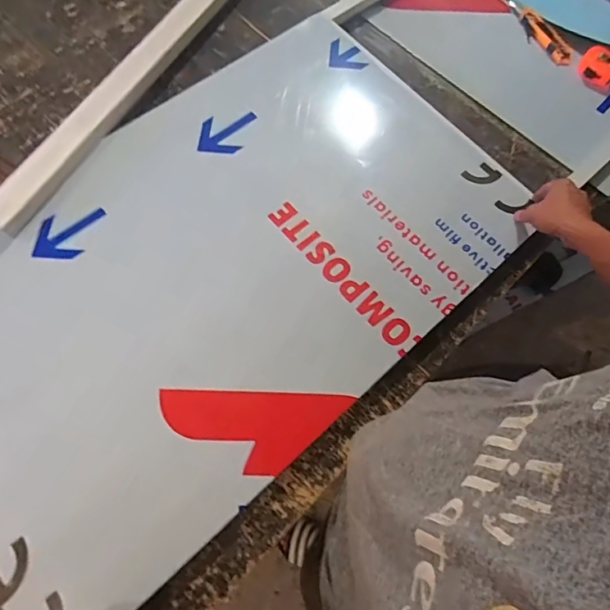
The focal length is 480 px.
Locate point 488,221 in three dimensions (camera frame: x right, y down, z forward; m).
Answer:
(0.286, -0.130, 0.727)

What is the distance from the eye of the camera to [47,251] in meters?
0.694

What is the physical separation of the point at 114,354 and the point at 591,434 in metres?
0.588

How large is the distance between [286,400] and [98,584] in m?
0.286

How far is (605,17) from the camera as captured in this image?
969mm

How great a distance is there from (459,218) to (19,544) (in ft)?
2.314

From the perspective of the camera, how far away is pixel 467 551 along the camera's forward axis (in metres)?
0.277

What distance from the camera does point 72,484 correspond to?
24.24 inches

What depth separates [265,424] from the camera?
0.625 metres

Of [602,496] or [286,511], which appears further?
[286,511]

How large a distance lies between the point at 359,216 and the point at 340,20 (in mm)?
443

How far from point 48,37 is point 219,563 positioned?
925mm

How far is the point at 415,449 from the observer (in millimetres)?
418

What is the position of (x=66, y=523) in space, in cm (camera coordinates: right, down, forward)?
(-27.6, 25.2, 59.5)

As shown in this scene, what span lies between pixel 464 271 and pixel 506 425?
0.384 m

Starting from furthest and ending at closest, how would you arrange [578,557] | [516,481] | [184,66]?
[184,66]
[516,481]
[578,557]

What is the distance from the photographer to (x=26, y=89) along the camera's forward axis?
0.825 meters

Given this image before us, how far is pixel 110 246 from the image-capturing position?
27.61 inches

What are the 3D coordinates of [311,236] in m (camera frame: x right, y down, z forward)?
(0.012, -0.103, 0.709)

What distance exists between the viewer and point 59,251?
27.38 inches

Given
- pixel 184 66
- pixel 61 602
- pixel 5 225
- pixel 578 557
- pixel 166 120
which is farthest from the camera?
pixel 184 66

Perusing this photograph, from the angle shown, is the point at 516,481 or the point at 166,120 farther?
the point at 166,120
